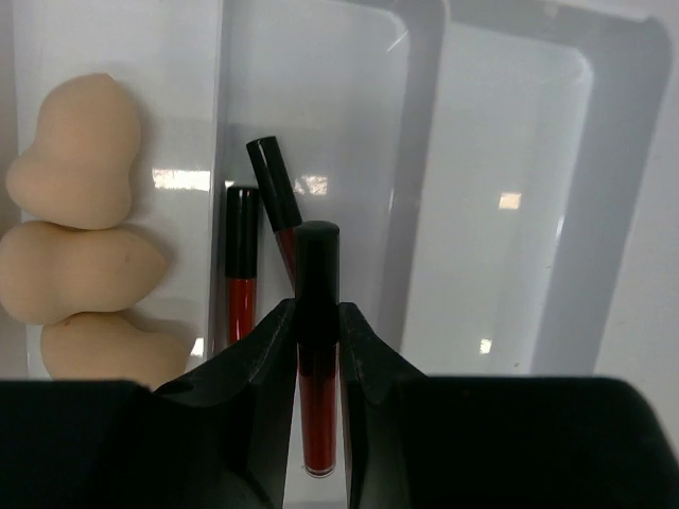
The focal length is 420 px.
Q: Left or right: which way does the white tray at x=627, y=212 travel to reach the red black-capped tube at x=317, y=263 in this shot?
A: left
Q: versus the red black-capped tube at x=317, y=263, is the white tray at x=627, y=212 farther or closer in camera depth?
A: farther
